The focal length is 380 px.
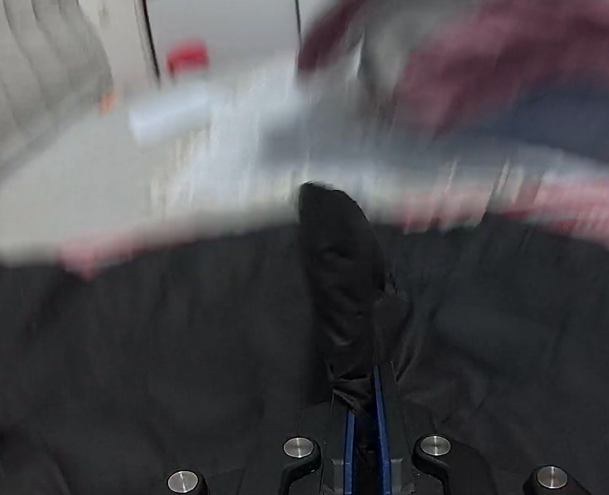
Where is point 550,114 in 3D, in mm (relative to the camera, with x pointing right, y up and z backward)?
(244, 143, -305)

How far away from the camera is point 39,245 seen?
14.28 inches

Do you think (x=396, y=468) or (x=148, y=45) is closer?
(x=396, y=468)

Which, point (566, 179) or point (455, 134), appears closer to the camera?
point (566, 179)

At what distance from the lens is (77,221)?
0.385 m

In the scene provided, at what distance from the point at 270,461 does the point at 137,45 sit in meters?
2.086

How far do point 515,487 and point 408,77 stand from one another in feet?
1.056

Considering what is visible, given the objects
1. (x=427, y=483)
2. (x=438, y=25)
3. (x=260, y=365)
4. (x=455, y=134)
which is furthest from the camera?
(x=455, y=134)

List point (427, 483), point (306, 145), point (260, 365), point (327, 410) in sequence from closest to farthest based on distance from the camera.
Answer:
point (427, 483)
point (327, 410)
point (260, 365)
point (306, 145)

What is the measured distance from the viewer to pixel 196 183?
0.390 metres

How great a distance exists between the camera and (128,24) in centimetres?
149.6

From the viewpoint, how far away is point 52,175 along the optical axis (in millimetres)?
552

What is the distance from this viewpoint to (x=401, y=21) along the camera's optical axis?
0.292 meters

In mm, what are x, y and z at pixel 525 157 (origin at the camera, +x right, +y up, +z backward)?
(212, 92, -312)

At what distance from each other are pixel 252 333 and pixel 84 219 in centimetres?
32.4

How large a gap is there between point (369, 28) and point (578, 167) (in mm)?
253

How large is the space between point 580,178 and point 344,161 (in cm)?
23.7

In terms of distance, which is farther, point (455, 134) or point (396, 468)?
point (455, 134)

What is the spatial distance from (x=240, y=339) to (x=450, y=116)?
0.917 feet

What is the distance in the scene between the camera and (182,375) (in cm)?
16.1

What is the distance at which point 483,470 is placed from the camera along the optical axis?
0.062 metres

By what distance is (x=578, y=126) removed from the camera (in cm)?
29.9

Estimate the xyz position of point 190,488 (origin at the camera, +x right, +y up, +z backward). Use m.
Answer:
(-0.026, -0.050, -0.065)
